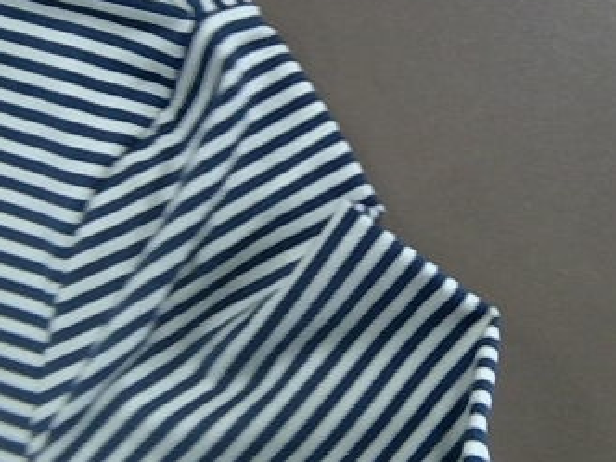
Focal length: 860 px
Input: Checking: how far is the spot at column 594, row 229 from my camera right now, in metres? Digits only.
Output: 0.209
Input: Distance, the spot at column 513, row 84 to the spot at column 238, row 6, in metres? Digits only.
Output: 0.072
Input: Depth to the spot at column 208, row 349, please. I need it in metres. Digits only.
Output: 0.215
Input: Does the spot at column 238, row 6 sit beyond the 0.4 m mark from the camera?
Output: No.
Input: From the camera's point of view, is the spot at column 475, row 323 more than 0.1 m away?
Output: Yes.
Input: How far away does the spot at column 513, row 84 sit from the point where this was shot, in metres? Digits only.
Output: 0.214
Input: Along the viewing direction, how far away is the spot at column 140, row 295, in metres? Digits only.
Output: 0.214
